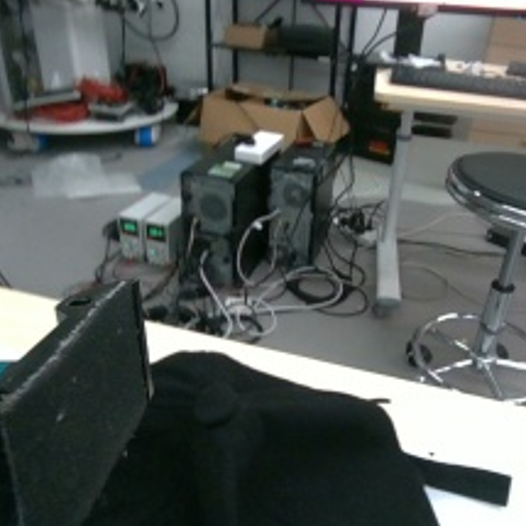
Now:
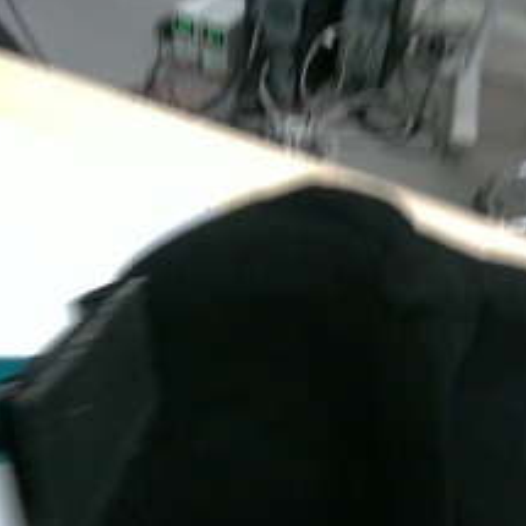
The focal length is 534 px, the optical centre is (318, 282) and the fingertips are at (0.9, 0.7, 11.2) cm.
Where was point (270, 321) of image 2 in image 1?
[135, 448]
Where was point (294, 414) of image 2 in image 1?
[154, 512]
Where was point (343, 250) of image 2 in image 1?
[181, 395]
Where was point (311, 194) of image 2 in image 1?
[173, 358]
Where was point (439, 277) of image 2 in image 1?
[226, 401]
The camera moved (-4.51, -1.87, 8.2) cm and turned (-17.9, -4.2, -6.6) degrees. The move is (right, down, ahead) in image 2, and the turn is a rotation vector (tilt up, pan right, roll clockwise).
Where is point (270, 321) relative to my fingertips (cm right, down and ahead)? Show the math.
Match in image 1: (135, 448)
Lens distortion: small
Without the rotation = (135, 448) rotated by (17.9, 4.2, 6.6) degrees = (177, 256)
Disparity in x = 177 - 270 = -93 px
Pixels from centre = 177 - 318 = -141 px
Depth = (focal length × move right - pixels from centre × move ahead) / disparity = (534 × (-4.51) - (-141) × 8.2) / (-93) = (-2408.34 - (-1156.2)) / (-93) = -1252.14 / (-93) = 13.5 cm
Right of the camera = (x - centre x) × depth / focal length = (270 - 318) × 13.5 / 534 = -1.2 cm
Down from the camera = (y - centre y) × depth / focal length = (321 - 282) × 13.5 / 534 = 1.0 cm
Offset = (right, down, depth) - fingertips = (-1.2, 1.0, 13.5) - (0.9, 0.7, 11.2) = (-2.1, 0.3, 2.3) cm
If I closed now, would that point be between the fingertips? no
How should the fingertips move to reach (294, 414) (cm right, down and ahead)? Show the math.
Match in image 1: (154, 512)
Lens distortion: small
Without the rotation = (154, 512) rotated by (17.9, 4.2, 6.6) degrees = (193, 314)
Disparity in x = 193 - 294 = -101 px
Pixels from centre = 193 - 318 = -125 px
Depth = (focal length × move right - pixels from centre × move ahead) / disparity = (534 × (-4.51) - (-125) × 8.2) / (-101) = (-2408.34 - (-1025)) / (-101) = -1383.34 / (-101) = 13.7 cm
Right of the camera = (x - centre x) × depth / focal length = (294 - 318) × 13.7 / 534 = -0.6 cm
Down from the camera = (y - centre y) × depth / focal length = (414 - 282) × 13.7 / 534 = 3.4 cm
Offset = (right, down, depth) - fingertips = (-0.6, 3.4, 13.7) - (0.9, 0.7, 11.2) = (-1.5, 2.7, 2.5) cm
If I closed now, would that point be between the fingertips? no
